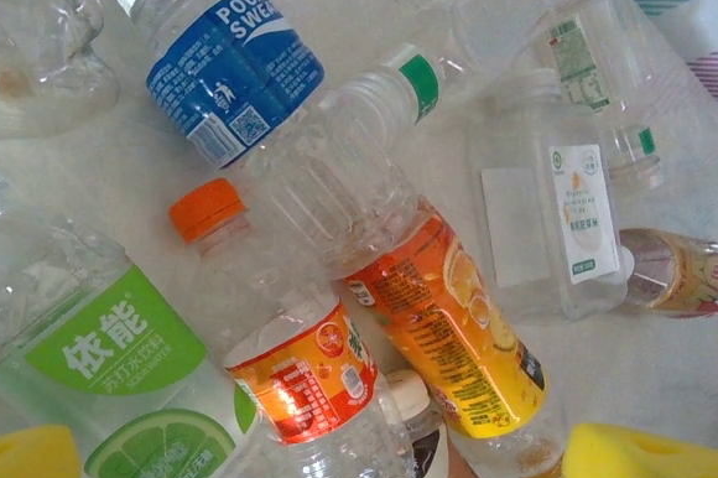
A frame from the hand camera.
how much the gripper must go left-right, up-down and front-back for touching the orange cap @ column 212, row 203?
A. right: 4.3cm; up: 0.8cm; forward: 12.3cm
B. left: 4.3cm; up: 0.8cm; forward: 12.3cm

B

